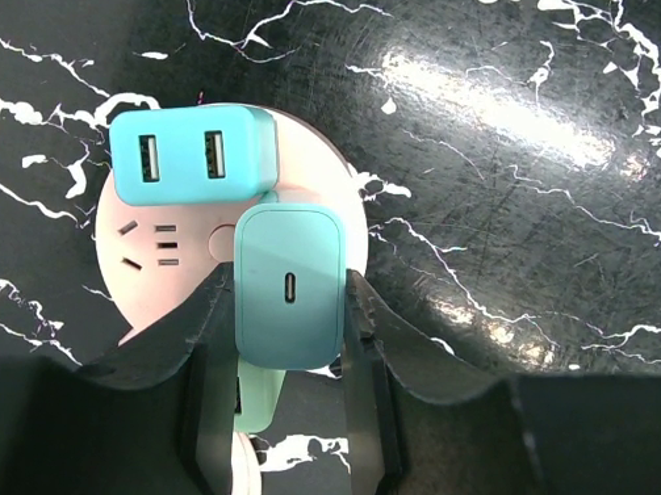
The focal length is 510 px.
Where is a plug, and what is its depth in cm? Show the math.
Position in the image: (212, 154)
Endpoints: (191, 107), (197, 202)
Size in the image = √((197 - 191)² + (202 - 107)²) = 95 px
True size ≈ 2.4 cm
Distance = focal length · true size / size in the image = 510 · 2.4 / 95 = 12.9 cm
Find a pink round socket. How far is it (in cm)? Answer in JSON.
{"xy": [157, 252], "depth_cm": 18.8}
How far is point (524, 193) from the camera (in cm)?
20.2
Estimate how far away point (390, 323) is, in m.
0.103
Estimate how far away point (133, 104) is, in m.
0.208
